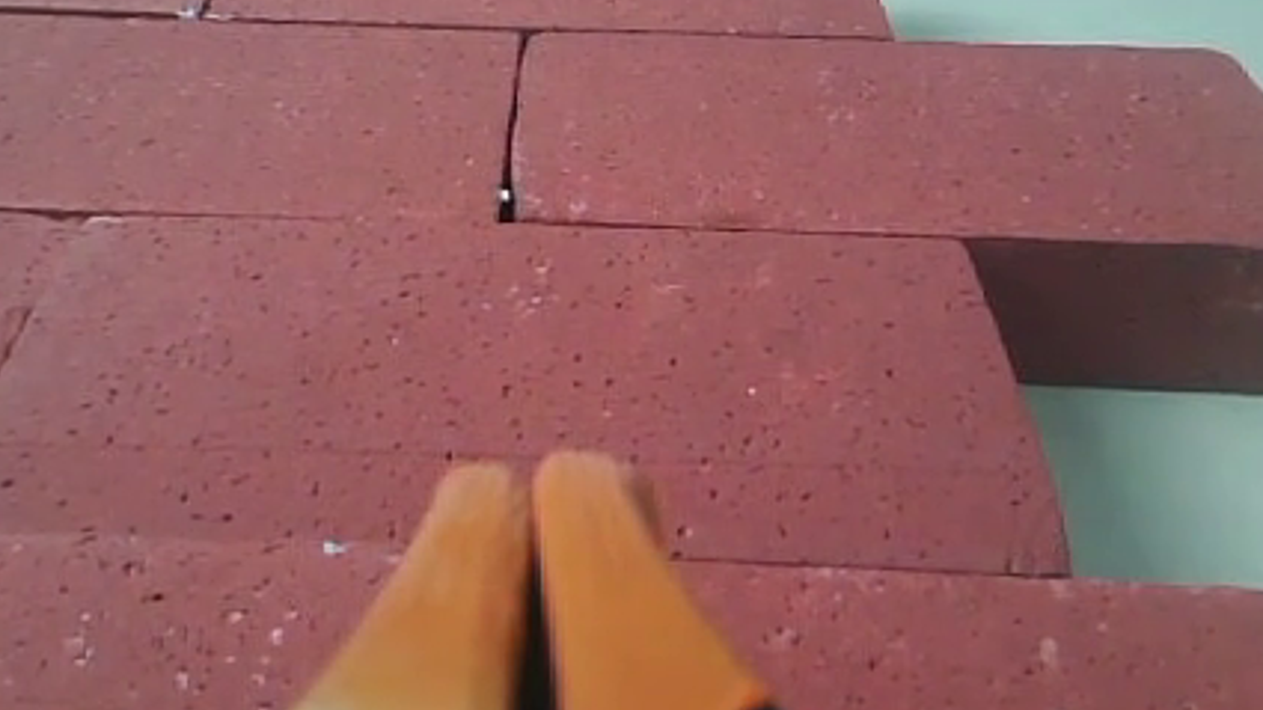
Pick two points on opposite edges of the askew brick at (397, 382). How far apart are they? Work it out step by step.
True size ≈ 23.4 cm
Edge pixels: (7, 367), (1023, 408)
Apparent size = √((1023 − 7)² + (408 − 367)²) = 1017 px
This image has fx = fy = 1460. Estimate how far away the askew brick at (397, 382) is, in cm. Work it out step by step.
Distance = focal length × true size ÷ apparent size = 1460 × 23.4 ÷ 1017 = 33.6 cm
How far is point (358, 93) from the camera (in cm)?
45.7
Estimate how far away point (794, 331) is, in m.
0.357
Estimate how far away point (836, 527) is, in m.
0.303
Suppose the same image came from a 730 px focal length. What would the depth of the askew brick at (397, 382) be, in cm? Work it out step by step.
Distance = focal length × true size ÷ apparent size = 730 × 23.4 ÷ 1017 = 16.8 cm
